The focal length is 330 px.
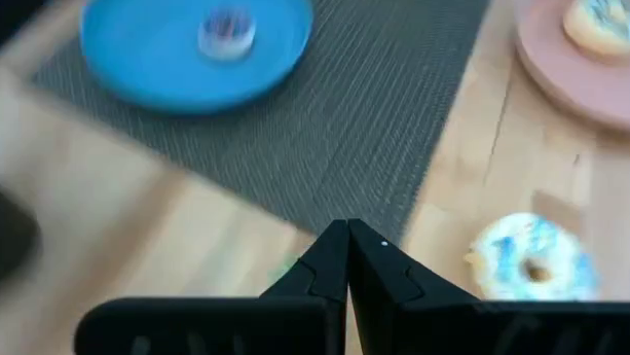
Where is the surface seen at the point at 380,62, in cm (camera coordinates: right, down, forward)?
(6.4, -11.1, 32.1)

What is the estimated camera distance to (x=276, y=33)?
12.27 inches

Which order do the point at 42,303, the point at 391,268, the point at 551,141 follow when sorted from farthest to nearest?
the point at 551,141, the point at 42,303, the point at 391,268

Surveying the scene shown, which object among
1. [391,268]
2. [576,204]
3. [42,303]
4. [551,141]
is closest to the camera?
[391,268]

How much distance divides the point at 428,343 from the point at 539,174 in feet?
0.987

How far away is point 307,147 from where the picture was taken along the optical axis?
274mm

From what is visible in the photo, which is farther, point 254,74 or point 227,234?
point 254,74

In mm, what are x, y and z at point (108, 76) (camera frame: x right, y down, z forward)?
(-158, -77, 255)

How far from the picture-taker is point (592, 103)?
0.302 metres

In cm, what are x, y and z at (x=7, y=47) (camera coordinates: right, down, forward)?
(-26.3, -11.1, 28.7)

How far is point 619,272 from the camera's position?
0.839 ft

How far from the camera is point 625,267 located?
258mm

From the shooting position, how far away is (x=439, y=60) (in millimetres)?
330

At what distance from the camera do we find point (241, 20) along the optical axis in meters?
0.300

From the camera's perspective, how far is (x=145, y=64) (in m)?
0.287

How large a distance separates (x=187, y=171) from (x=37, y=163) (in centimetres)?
11.0

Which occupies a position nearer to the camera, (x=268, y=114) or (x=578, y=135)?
(x=268, y=114)

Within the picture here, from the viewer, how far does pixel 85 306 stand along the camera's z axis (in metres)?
0.213

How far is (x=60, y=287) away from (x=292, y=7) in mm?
289

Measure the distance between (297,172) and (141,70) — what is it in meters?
0.160

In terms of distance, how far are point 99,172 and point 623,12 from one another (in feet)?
1.691

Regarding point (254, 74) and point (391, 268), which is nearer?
point (391, 268)

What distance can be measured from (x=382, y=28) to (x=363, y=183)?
0.581 ft
